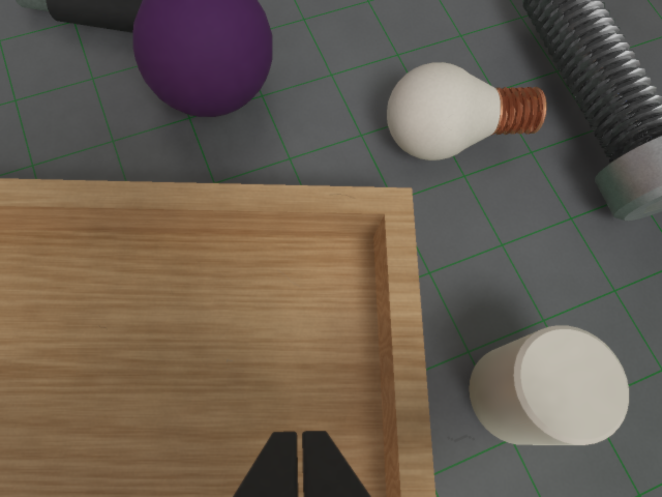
[INFO] fingertip-to-bolt seen at (627, 113) displacement (meters; positive means right and up and forward): (0.094, 0.064, 0.065)
[INFO] the ball seen at (203, 53) lateral offset relative to the gripper (meters; count right as positive): -0.024
[INFO] fingertip-to-bulb seen at (457, 111) lateral offset (meters; count right as positive): 0.044
[INFO] L/R of the cylinder seen at (550, 389) w.r.t. gripper: right
